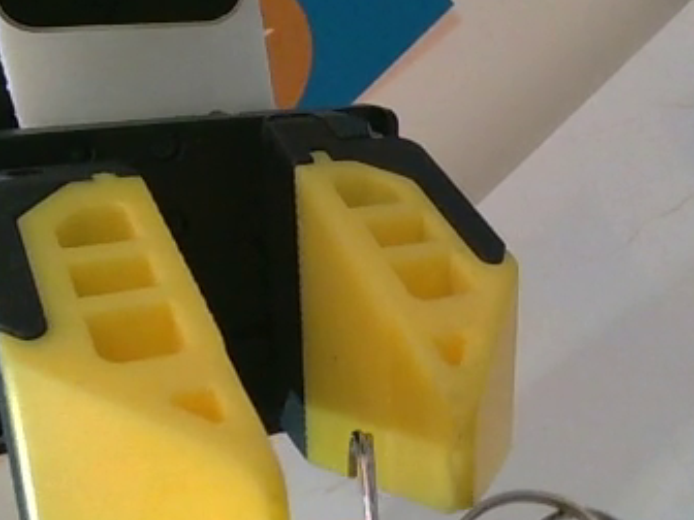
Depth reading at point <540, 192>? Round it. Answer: roughly 69 cm
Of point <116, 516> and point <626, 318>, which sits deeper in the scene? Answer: point <626, 318>
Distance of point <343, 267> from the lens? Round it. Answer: roughly 12 cm
